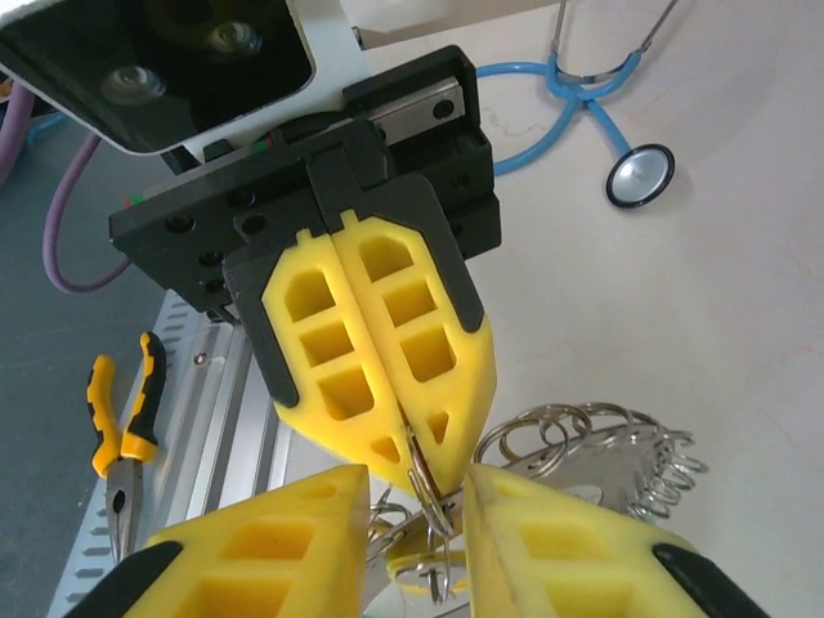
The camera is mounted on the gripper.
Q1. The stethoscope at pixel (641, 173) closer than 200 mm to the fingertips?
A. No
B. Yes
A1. A. No

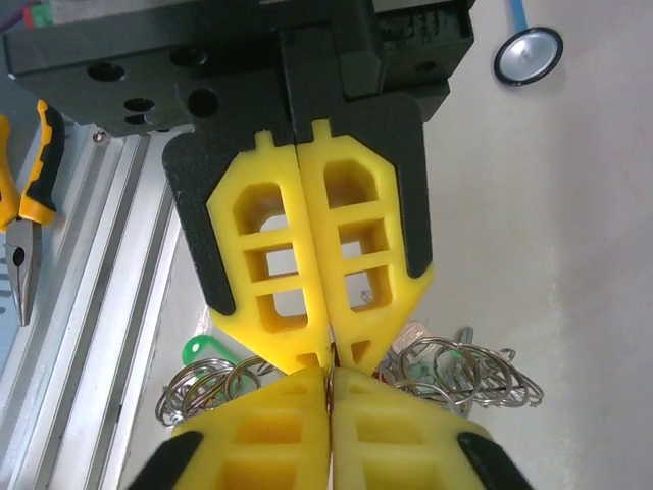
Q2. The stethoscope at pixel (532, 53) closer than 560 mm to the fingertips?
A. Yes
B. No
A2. A. Yes

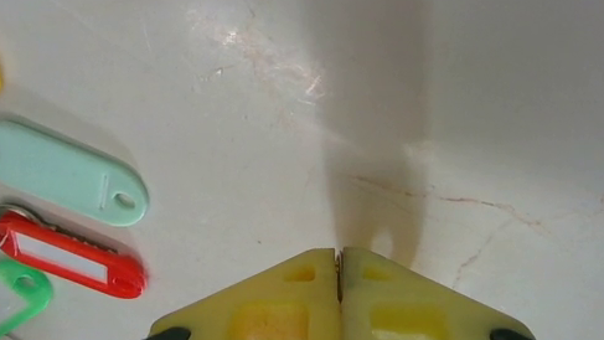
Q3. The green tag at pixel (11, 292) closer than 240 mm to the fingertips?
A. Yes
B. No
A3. A. Yes

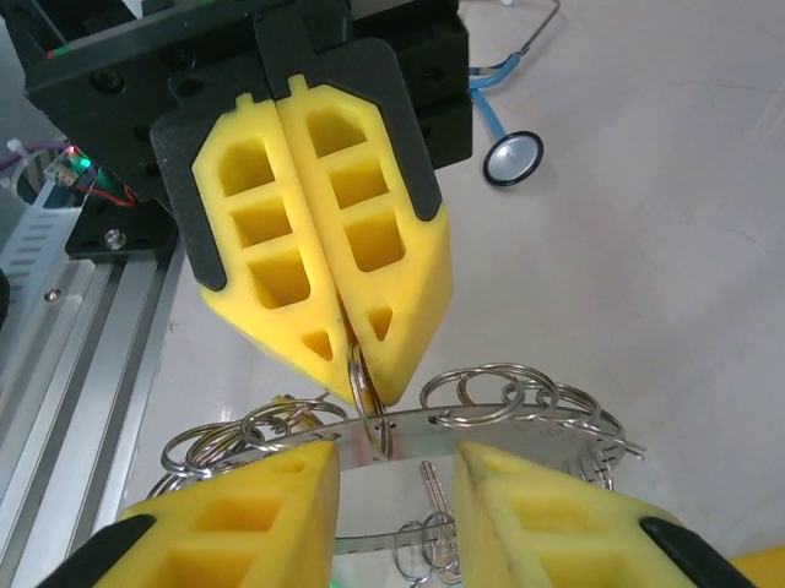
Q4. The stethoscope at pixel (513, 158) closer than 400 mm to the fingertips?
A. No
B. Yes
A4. B. Yes

